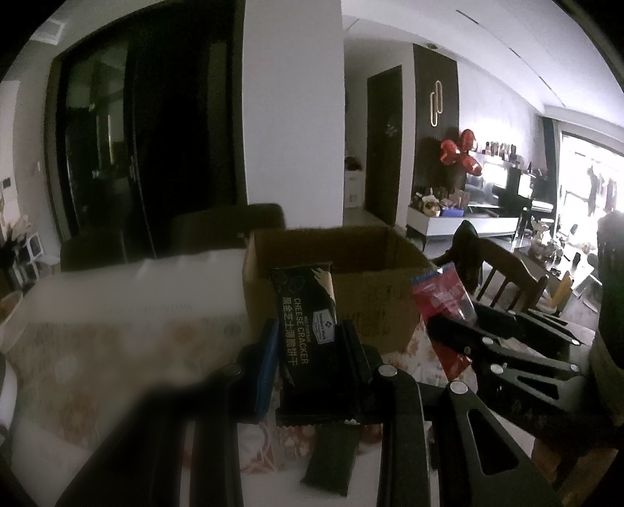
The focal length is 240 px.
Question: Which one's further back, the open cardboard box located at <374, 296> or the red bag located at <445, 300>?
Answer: the open cardboard box

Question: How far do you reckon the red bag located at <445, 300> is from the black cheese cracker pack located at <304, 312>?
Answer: around 9.0 cm

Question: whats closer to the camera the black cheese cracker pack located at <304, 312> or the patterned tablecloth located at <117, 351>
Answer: the black cheese cracker pack

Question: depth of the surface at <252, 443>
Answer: around 21.6 cm

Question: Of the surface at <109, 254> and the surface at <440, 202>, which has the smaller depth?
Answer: the surface at <109, 254>

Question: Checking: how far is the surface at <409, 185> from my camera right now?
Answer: around 240.4 cm

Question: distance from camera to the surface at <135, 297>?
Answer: around 46.0 cm

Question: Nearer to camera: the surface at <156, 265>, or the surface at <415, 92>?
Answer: the surface at <156, 265>

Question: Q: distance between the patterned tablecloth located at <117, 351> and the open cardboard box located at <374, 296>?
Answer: around 44.5 cm

